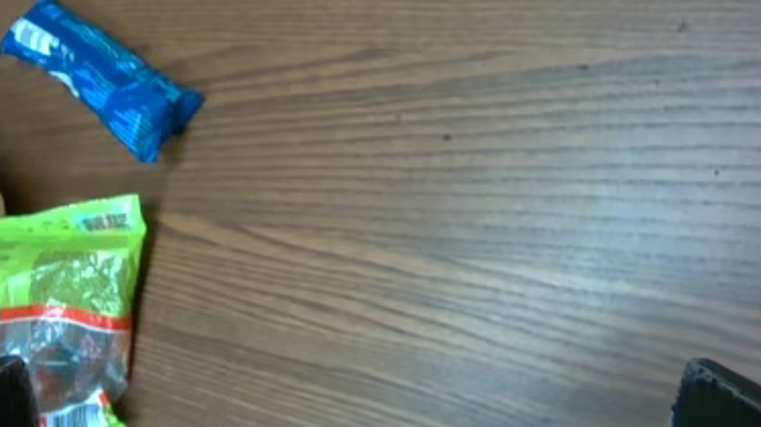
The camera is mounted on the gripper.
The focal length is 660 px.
**Question:** how far forward along the gripper's axis is the blue packet relative to the finger tips
**Answer:** 33.4 cm

**Question:** On which side, left or right, of the fingers is the blue packet?
**Answer:** left

